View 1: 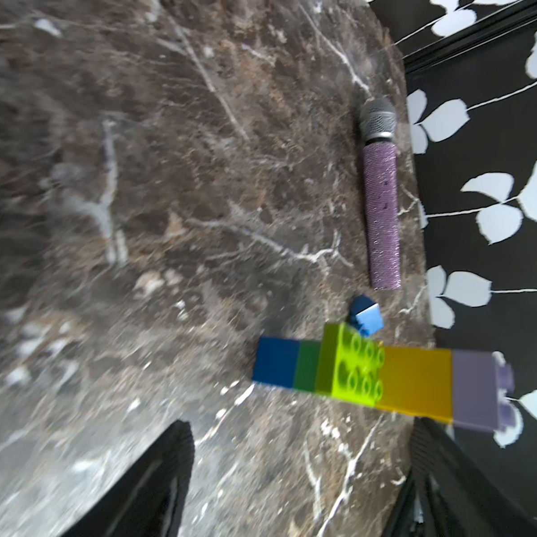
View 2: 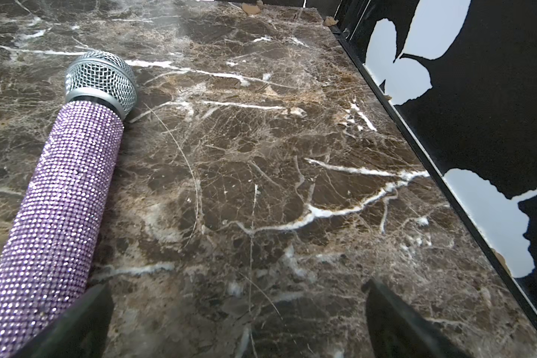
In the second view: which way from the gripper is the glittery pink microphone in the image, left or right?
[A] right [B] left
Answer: [B]
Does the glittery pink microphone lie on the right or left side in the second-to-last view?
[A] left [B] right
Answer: [B]
